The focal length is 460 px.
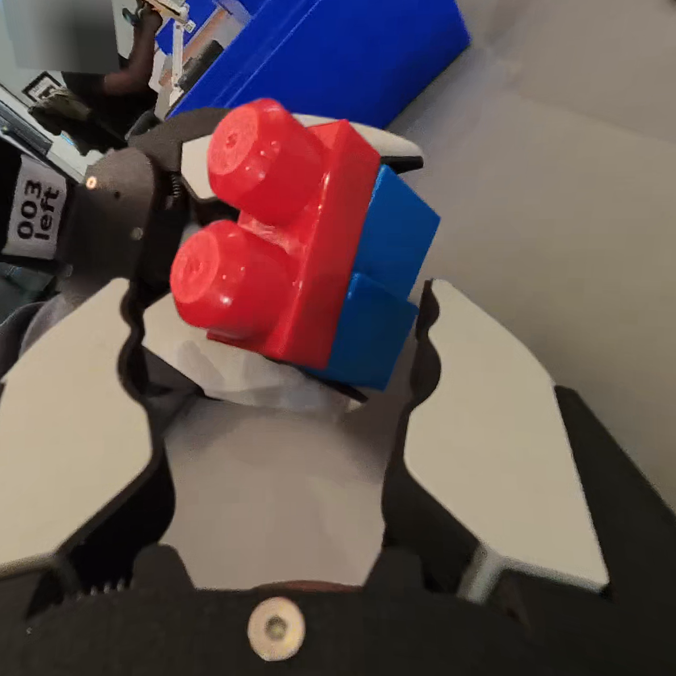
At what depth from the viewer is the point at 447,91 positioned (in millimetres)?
330

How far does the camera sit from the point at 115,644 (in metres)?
0.05

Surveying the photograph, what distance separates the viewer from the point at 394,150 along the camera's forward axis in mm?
146

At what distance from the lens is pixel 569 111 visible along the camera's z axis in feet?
0.80

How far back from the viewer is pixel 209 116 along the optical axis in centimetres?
16.9

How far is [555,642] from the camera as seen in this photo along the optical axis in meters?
0.06

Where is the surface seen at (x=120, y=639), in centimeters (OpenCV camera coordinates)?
(-2.4, 3.1, 4.7)

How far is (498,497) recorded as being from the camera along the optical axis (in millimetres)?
72

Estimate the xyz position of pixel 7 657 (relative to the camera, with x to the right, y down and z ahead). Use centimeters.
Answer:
(-3.4, 3.2, 4.5)

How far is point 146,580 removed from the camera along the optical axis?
2.19 inches

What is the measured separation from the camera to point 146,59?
6.036ft
